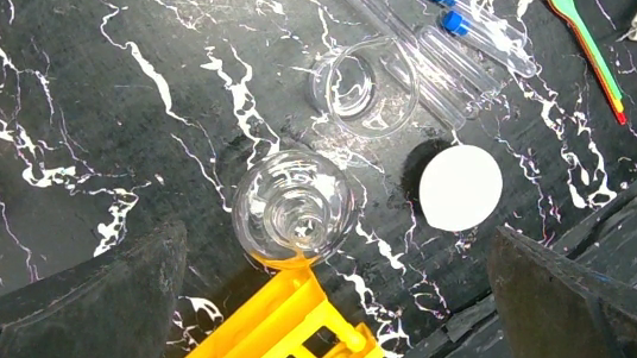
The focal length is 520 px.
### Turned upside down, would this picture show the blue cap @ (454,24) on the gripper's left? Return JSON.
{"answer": "yes"}

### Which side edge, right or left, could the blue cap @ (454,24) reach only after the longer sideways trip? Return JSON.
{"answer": "left"}

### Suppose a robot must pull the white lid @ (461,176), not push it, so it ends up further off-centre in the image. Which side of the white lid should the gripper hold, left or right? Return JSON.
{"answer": "right"}

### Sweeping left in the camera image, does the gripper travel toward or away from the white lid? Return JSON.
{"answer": "away from"}

